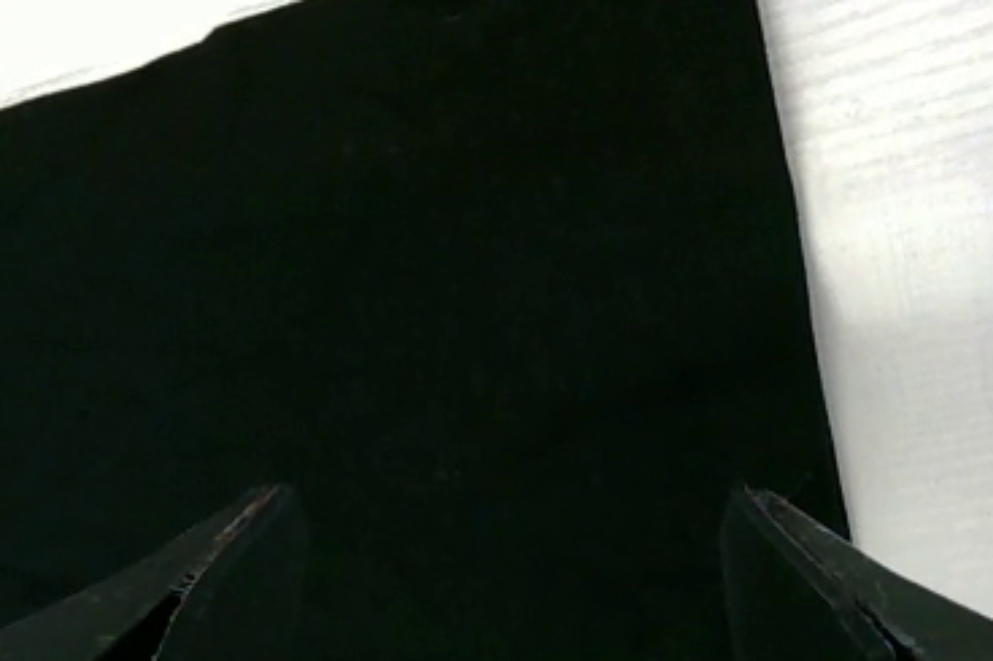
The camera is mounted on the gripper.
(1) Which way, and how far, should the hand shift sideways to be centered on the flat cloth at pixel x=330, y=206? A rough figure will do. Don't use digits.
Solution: Left: four centimetres.
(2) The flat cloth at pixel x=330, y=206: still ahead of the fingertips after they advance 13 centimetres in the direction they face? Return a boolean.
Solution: False
